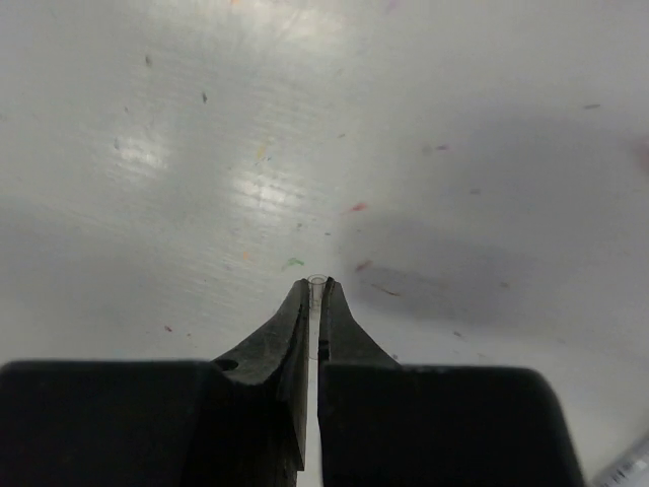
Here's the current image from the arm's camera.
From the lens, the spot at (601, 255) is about 16.7 cm away.
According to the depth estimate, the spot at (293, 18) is 14.9 cm from the camera.
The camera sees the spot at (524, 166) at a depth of 15.8 cm.
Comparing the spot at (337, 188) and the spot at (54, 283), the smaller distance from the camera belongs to the spot at (337, 188).
